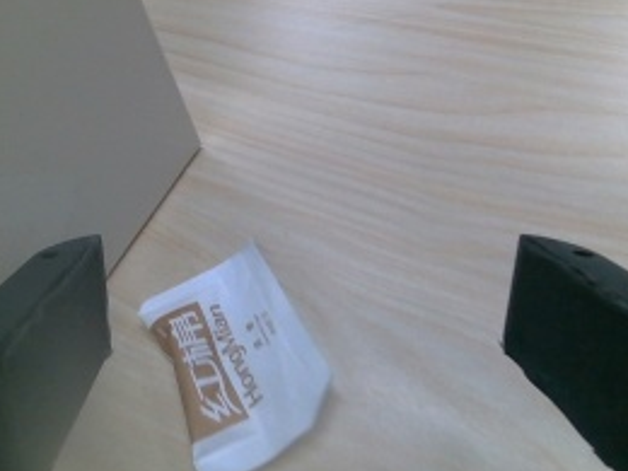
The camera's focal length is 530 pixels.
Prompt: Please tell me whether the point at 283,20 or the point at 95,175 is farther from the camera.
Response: the point at 283,20

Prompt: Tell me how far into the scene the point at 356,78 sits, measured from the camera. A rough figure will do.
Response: about 24 cm

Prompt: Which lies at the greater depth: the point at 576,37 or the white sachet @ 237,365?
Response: the point at 576,37

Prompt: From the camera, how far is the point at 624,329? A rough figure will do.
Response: about 8 cm

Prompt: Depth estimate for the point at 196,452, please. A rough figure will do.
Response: about 16 cm

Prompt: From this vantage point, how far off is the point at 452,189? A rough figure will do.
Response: about 20 cm

